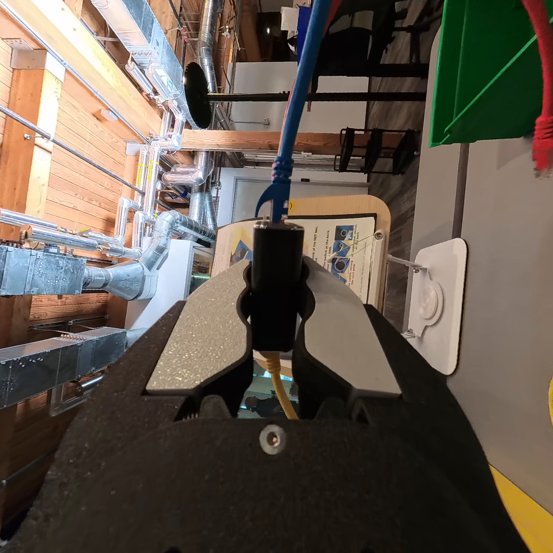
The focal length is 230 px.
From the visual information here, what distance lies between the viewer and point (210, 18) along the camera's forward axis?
340.9 cm

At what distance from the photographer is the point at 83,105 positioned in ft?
7.97

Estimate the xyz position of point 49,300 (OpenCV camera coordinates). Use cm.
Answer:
(-227.2, 24.0, 231.8)

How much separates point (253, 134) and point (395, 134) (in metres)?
1.62

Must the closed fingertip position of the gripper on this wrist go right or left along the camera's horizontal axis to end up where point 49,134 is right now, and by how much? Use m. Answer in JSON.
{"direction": "left", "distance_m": 1.735}

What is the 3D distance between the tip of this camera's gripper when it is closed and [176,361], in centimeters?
8.7

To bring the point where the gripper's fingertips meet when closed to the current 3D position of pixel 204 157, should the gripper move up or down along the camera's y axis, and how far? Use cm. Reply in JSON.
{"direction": "up", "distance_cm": 163.4}

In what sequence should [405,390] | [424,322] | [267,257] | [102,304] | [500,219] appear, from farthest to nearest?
[102,304]
[424,322]
[500,219]
[267,257]
[405,390]

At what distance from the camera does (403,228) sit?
7.793 feet

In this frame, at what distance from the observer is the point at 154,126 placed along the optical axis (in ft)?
9.02

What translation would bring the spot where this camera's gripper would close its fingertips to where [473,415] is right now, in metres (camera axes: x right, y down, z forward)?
(0.270, 0.198, 0.173)

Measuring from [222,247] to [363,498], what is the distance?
579 millimetres

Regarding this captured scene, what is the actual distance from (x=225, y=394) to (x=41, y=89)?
2.98 m

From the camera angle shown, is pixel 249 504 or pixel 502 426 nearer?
pixel 249 504

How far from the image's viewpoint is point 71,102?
2.33 m

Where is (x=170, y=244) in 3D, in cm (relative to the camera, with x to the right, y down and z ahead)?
(-134.6, -40.0, 294.1)

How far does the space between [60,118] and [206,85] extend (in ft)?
5.25

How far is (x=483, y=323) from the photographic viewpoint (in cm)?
31.8

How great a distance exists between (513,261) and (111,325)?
371.1cm

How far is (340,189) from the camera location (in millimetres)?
4119

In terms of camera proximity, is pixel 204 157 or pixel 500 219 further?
pixel 204 157

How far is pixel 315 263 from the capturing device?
120mm

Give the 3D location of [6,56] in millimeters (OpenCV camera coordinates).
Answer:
(-2133, -1739, 1835)

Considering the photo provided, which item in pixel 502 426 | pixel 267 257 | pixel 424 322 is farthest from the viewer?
pixel 424 322

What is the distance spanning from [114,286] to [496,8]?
2866 mm

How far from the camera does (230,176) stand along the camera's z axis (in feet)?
14.04

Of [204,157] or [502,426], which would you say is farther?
[204,157]
